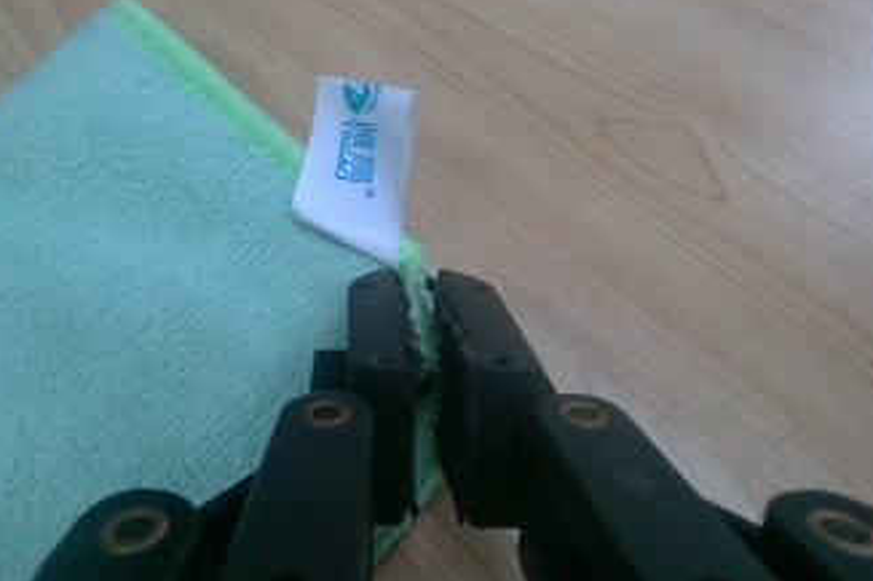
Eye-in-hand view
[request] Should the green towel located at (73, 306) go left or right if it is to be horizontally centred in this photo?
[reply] right
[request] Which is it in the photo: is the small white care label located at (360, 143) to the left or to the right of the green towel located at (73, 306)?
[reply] right
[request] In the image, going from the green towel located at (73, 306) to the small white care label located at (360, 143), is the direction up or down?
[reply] up
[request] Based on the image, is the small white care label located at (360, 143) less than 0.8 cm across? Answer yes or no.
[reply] no
